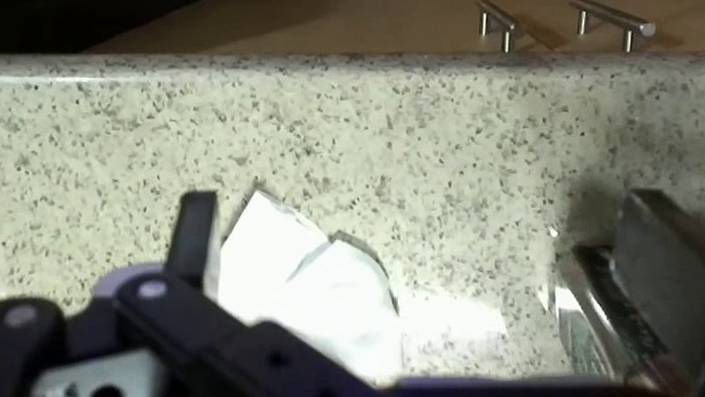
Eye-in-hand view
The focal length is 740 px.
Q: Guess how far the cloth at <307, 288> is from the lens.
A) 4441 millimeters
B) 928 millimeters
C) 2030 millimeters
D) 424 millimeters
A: D
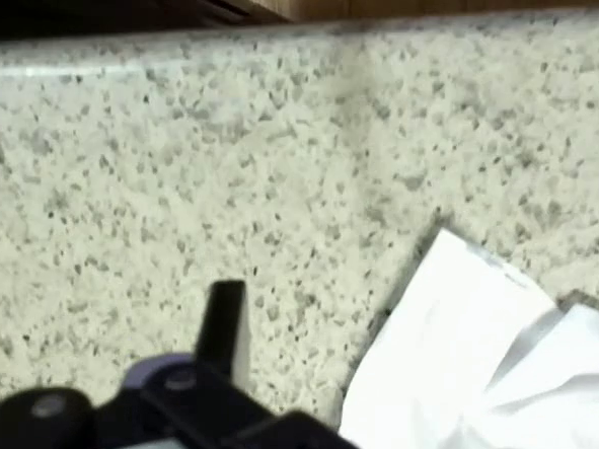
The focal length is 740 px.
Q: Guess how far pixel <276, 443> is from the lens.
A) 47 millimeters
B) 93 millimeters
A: B
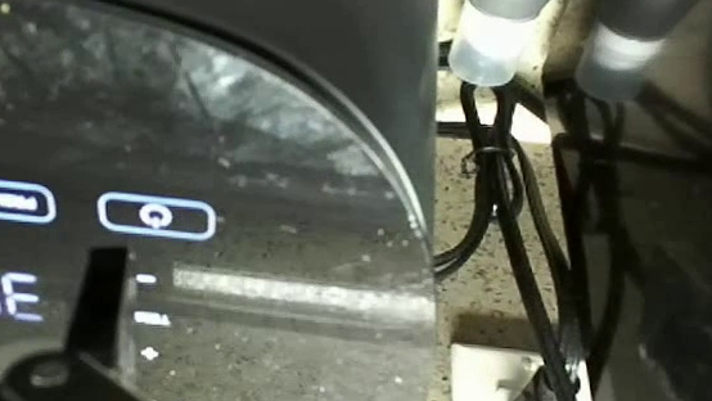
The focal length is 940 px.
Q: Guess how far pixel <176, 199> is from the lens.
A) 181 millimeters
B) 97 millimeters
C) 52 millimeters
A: A
